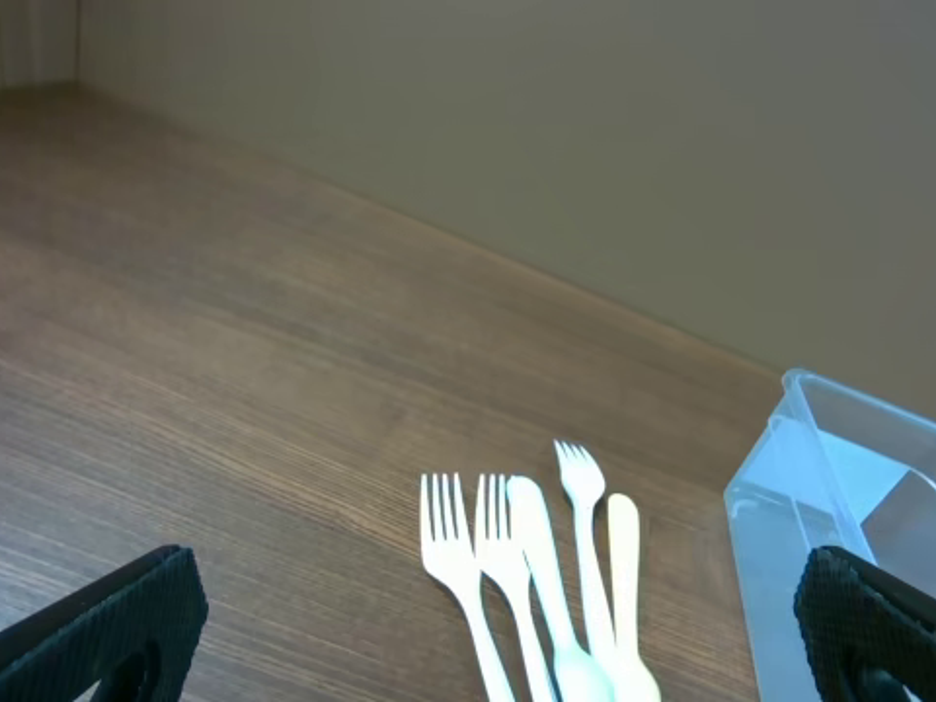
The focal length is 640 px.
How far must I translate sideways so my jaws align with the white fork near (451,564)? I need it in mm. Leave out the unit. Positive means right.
-26
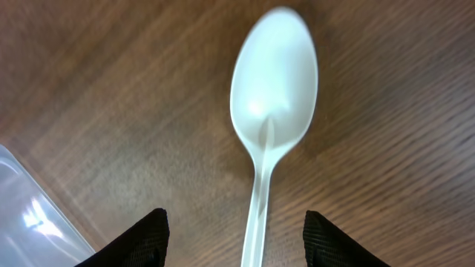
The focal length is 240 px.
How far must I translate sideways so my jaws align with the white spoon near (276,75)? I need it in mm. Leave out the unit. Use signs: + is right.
18
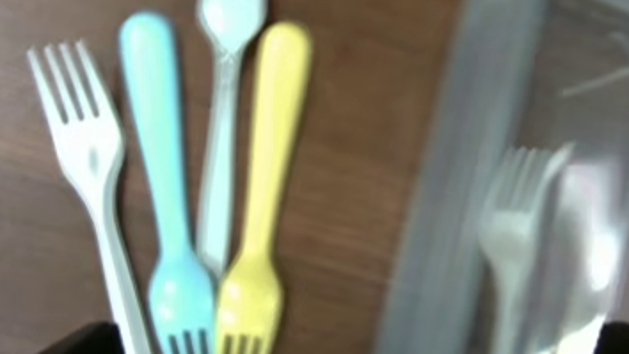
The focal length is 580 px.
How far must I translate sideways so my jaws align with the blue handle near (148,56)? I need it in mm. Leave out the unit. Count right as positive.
-94
